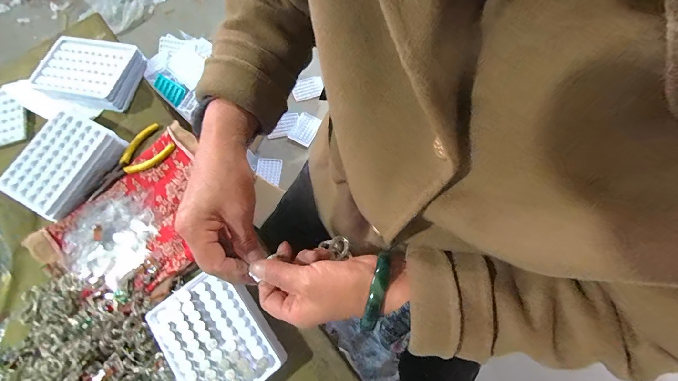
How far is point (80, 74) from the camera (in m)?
0.420
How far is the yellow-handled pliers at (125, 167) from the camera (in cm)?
40.3
